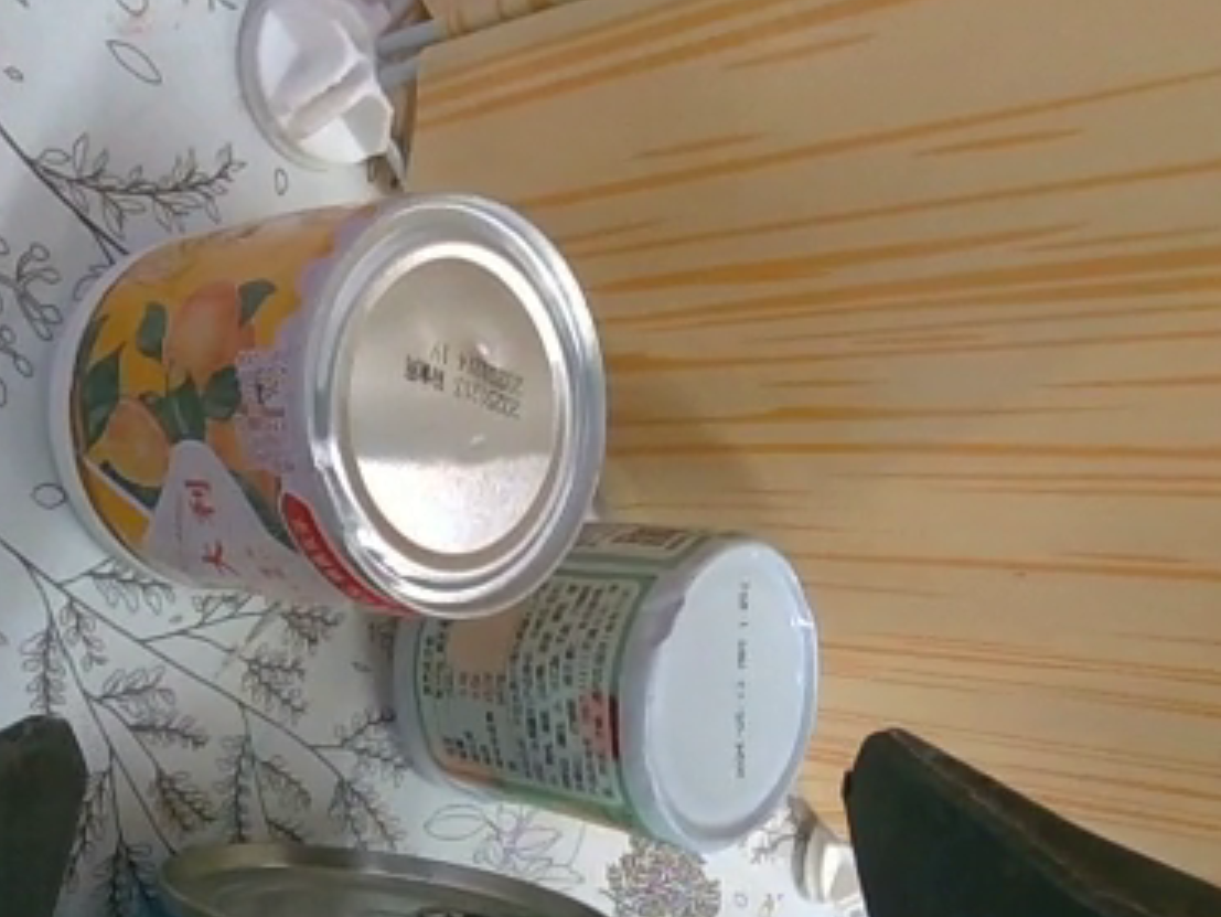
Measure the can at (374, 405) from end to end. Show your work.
Real span ≈ 9.4 cm
Edge pixels: (51, 405), (603, 405)
Span in pixels = 603 − 51 = 552 px
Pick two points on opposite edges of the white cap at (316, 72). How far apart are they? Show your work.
Real span ≈ 2.6 cm
Edge pixels: (239, 72), (375, 72)
Span in pixels = 375 − 239 = 136 px
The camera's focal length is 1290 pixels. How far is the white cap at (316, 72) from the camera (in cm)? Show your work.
Depth = focal length × real span / span in pixels = 1290 × 2.6 / 136 = 24.7 cm
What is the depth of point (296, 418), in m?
0.177
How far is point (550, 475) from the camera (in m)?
0.212
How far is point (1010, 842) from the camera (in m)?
0.106
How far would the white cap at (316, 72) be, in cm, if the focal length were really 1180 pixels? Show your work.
Depth = focal length × real span / span in pixels = 1180 × 2.6 / 136 = 22.6 cm
